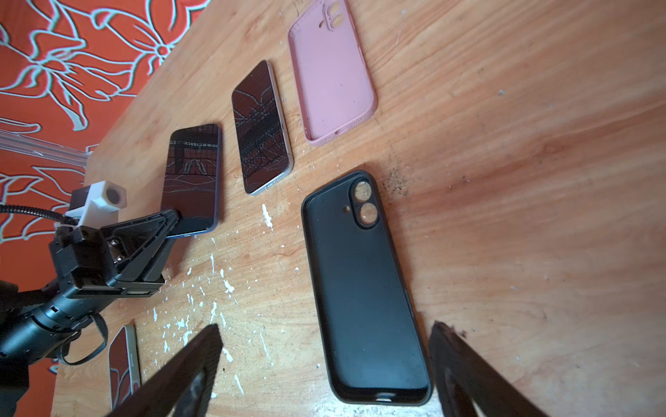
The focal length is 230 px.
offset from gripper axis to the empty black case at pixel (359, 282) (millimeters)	right: 28, down: 43
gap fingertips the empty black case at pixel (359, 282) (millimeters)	87
